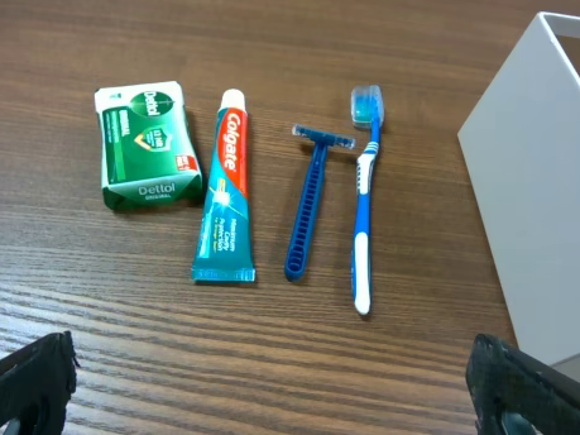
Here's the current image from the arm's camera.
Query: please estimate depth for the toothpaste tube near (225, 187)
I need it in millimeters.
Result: 247 millimeters
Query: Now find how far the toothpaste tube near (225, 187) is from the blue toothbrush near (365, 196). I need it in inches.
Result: 3.6 inches
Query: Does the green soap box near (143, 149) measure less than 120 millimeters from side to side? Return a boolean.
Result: true
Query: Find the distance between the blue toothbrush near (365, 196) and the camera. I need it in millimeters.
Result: 265 millimeters
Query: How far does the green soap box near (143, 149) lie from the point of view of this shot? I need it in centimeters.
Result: 24.1 centimeters
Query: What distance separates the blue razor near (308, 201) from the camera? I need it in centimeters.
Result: 26.0 centimeters
